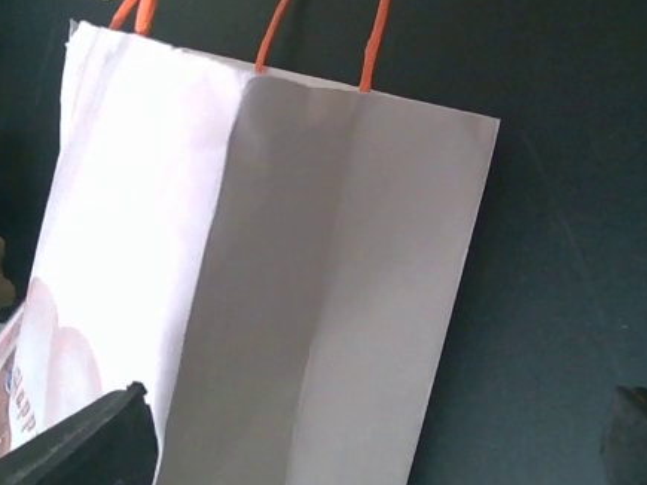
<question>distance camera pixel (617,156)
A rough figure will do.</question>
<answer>170 mm</answer>
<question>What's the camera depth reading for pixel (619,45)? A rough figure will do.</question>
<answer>169 mm</answer>
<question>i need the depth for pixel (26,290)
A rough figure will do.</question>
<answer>466 mm</answer>
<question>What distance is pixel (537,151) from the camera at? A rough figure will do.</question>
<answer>188 mm</answer>
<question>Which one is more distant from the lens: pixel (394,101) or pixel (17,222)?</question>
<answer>pixel (17,222)</answer>
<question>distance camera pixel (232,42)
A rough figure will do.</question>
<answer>294 mm</answer>
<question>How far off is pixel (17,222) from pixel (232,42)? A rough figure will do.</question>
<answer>285 mm</answer>
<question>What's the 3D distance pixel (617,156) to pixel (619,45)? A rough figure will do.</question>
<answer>34 mm</answer>
